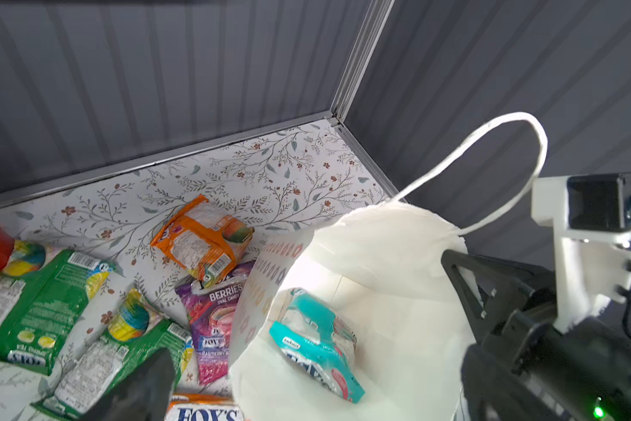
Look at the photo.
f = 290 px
(1) Leave the leftmost of the two items and take the other. Which one gets taken, the orange packet at column 202, row 238 or the teal packet at column 317, row 342?
Solution: the teal packet
(2) Sweeping your eyes across this photo in one direction, from which side, left or right, should you start so that the orange packet at column 202, row 238 is seen before the teal packet at column 317, row 342?
Solution: left
